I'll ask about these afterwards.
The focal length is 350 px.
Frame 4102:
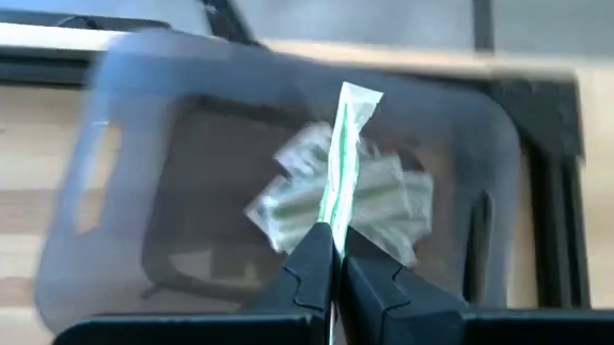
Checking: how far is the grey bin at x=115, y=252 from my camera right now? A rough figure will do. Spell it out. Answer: twenty-two centimetres
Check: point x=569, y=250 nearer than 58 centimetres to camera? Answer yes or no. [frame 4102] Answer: yes
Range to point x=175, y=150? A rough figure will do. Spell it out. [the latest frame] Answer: twenty-three centimetres
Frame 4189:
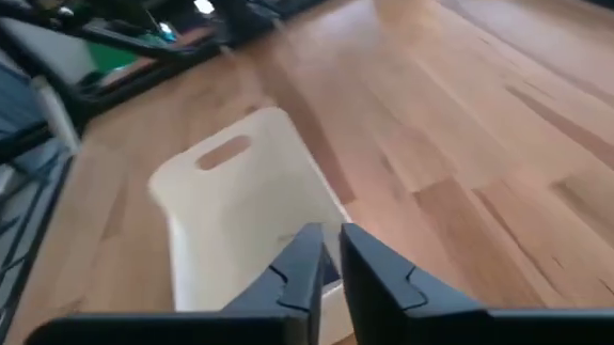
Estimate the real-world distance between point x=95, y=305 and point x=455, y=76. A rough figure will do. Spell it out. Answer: forty-five centimetres
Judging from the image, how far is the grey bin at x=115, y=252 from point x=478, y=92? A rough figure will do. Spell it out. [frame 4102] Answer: twenty-seven centimetres
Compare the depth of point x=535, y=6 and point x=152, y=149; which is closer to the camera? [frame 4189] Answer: point x=535, y=6
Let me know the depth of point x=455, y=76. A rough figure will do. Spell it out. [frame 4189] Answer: thirty-eight centimetres
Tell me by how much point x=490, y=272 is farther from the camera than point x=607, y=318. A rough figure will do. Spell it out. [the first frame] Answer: twenty centimetres
